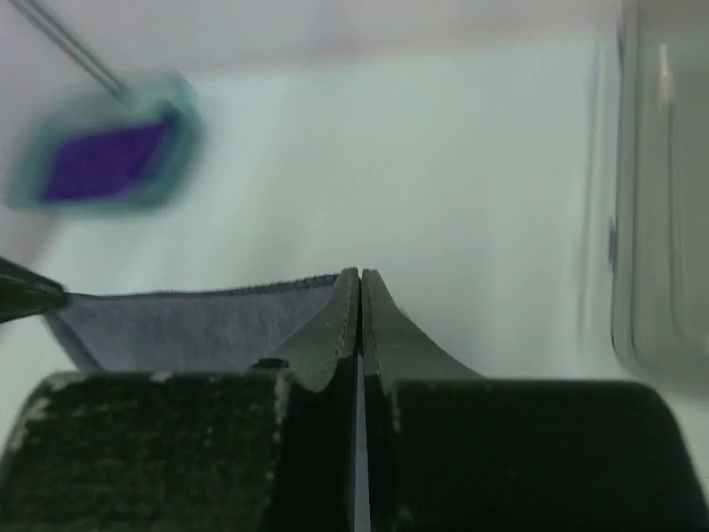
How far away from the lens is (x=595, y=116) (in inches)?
20.68

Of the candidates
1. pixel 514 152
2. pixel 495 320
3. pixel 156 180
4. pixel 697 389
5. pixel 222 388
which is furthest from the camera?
pixel 156 180

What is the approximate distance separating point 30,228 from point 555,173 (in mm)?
888

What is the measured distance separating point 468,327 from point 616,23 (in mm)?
398

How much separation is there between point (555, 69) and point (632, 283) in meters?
0.308

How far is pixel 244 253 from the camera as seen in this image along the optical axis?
627 millimetres

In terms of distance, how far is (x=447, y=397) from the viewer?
1.42 inches

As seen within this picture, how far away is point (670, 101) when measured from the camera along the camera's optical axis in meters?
0.500

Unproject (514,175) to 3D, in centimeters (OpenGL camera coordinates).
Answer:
(20.7, 11.6, -53.9)

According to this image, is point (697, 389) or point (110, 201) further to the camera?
point (110, 201)

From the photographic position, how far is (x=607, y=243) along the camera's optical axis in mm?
455

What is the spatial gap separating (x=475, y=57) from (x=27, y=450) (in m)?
0.670

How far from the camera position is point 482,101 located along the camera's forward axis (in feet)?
2.022

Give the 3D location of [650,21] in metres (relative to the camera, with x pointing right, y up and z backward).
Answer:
(0.341, 0.279, -0.475)

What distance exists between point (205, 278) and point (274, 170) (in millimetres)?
208

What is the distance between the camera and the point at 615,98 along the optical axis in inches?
20.32

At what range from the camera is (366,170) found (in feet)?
2.064

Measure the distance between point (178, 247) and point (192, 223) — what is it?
0.154 feet

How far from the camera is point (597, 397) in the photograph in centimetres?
3.6

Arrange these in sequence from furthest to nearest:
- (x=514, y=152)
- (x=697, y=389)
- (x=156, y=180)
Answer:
1. (x=156, y=180)
2. (x=514, y=152)
3. (x=697, y=389)

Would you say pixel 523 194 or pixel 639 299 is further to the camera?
pixel 523 194

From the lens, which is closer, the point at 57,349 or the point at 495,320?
the point at 495,320

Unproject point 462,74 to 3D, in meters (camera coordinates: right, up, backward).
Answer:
(0.161, 0.281, -0.618)
